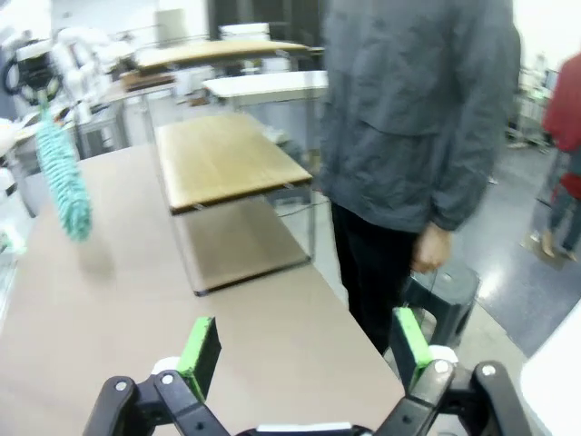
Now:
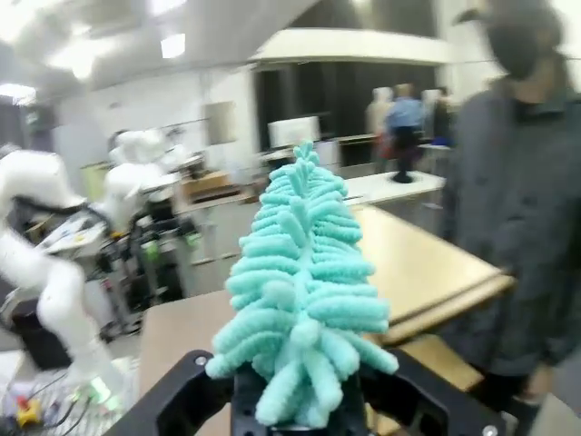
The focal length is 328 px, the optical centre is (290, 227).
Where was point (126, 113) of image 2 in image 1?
[79, 21]
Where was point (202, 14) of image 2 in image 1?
out of view
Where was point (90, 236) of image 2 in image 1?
[30, 132]
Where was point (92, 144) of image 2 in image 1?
hidden
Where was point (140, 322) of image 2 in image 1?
hidden
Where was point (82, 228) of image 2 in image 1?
[25, 127]
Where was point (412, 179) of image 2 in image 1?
hidden
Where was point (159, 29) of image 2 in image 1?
out of view
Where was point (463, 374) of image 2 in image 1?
[283, 168]
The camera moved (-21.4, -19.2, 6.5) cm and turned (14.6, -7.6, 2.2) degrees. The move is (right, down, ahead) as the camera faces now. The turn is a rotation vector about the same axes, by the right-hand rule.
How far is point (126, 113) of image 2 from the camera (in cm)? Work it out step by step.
Match in image 1: (79, 21)
Lens distortion: too large to triangulate
Depth by eye ~ 474.1 cm
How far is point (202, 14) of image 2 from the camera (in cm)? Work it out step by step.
Match in image 1: out of view, so can't triangulate
Depth by eye ~ 291.7 cm
